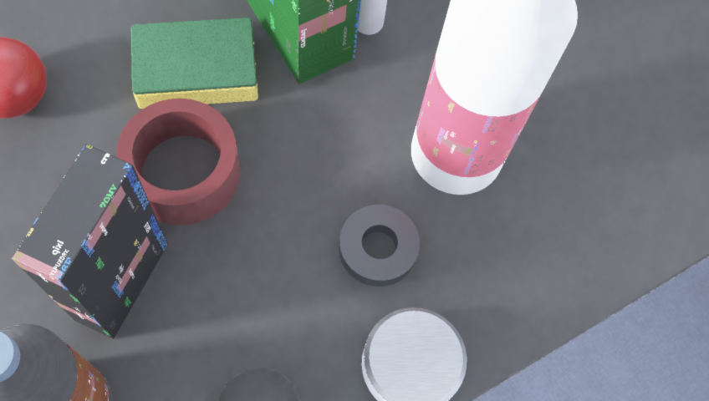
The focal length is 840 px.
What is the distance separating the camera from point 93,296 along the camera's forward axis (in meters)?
0.62

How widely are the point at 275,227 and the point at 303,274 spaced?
0.05 metres

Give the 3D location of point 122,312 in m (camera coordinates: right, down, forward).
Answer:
(-0.194, 0.094, 0.703)

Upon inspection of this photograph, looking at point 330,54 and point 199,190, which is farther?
point 330,54

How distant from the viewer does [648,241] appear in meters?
0.77

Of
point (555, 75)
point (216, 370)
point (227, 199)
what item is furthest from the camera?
point (555, 75)

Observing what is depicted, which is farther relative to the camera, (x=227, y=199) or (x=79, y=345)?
(x=227, y=199)

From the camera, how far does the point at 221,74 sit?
77.5 cm

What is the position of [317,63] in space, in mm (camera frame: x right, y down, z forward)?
(-35, -130, 795)

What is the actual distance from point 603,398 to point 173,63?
993 mm

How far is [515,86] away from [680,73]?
332 millimetres

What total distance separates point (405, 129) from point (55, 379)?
39.7 cm

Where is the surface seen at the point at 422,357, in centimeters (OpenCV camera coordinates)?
(5.6, 12.9, 68.5)

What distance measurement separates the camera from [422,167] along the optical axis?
2.523 ft

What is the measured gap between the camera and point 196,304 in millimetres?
726

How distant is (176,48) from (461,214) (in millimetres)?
306

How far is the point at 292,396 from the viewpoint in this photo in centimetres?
65.0

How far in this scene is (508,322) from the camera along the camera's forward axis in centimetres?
73.6

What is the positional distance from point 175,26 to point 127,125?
119 millimetres

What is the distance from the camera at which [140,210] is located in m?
0.64

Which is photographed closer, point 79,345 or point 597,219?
point 79,345

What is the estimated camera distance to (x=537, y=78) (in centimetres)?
59.4

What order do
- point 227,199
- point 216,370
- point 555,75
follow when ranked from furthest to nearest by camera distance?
point 555,75
point 227,199
point 216,370
